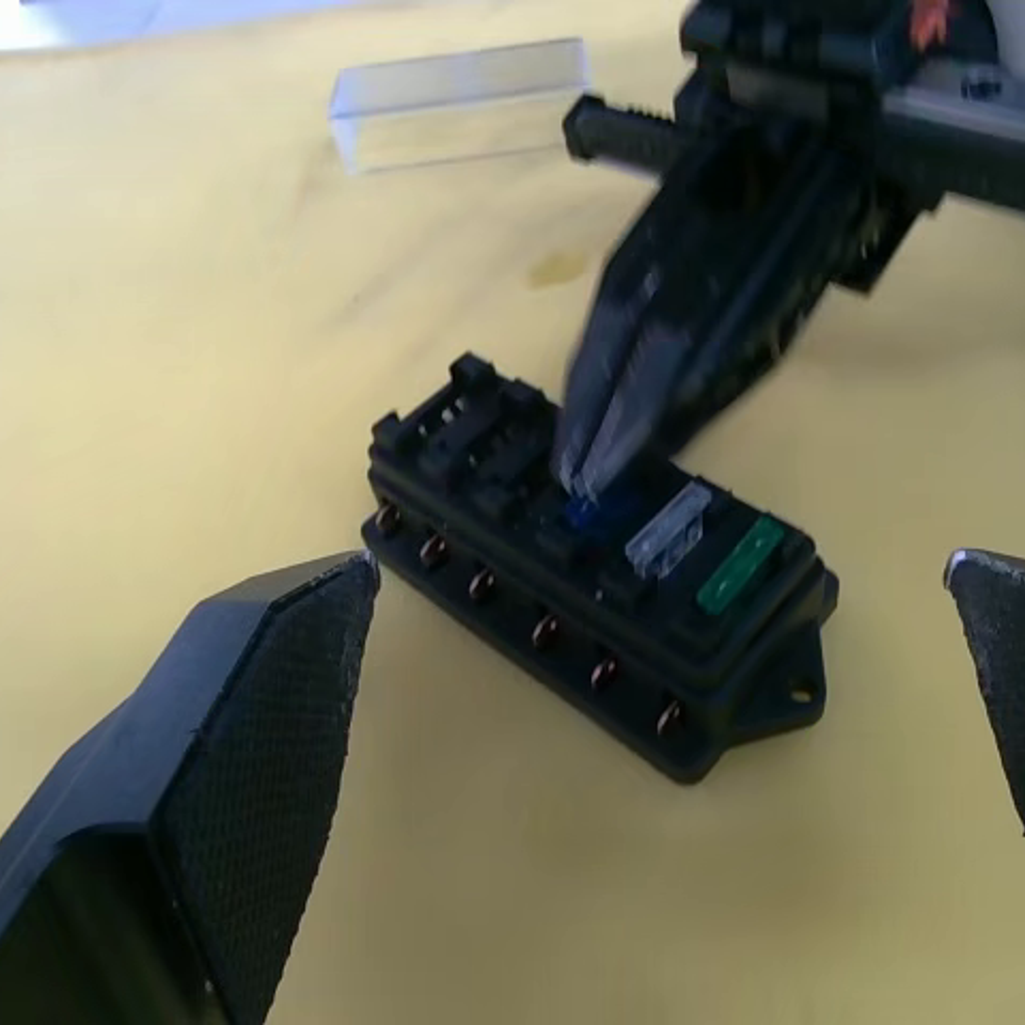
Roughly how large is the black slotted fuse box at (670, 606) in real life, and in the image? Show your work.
Actual span ≈ 10.4 cm
Opposite edges: (410, 413), (818, 716)
Span in pixels = √((818 − 410)² + (716 − 413)²) = 508 px
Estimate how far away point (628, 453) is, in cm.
14.8
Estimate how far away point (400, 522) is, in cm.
19.2
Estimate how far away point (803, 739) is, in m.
0.158
